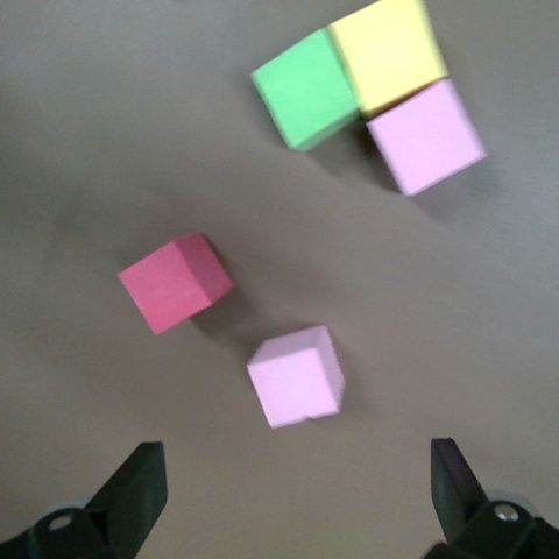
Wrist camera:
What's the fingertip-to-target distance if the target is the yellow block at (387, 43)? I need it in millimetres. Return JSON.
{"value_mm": 270}
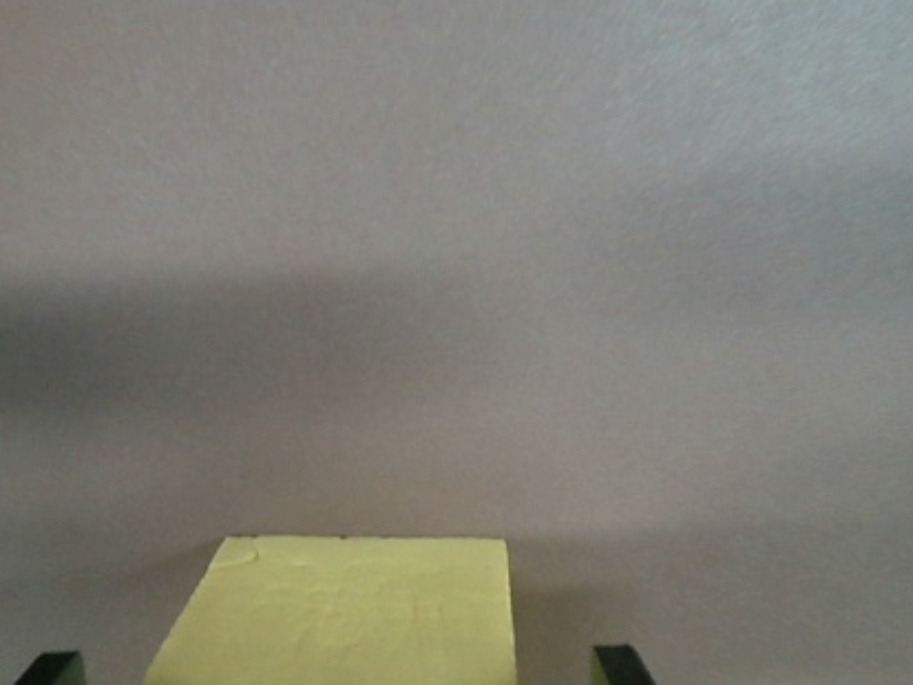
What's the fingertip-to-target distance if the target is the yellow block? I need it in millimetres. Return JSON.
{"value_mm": 28}
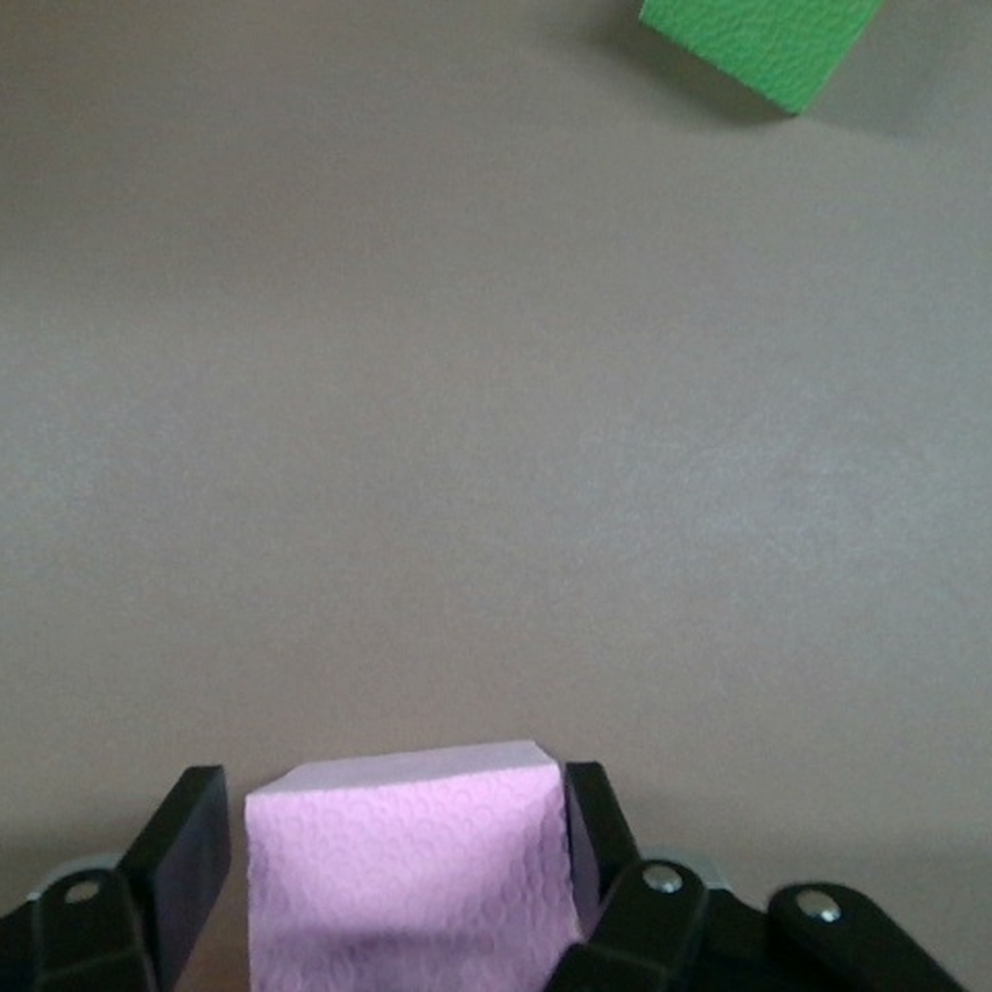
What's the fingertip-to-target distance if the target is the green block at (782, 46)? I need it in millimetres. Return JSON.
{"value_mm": 231}
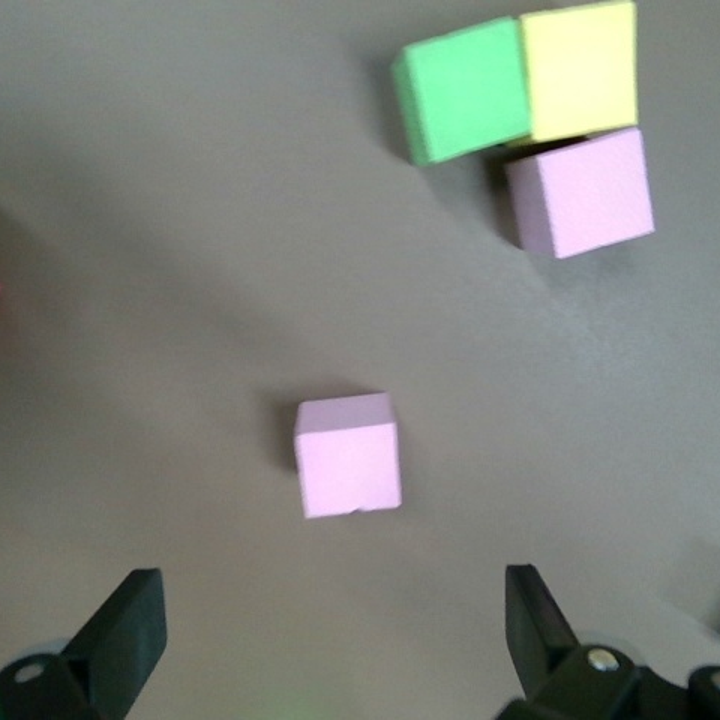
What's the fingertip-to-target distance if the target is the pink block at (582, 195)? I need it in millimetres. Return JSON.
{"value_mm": 262}
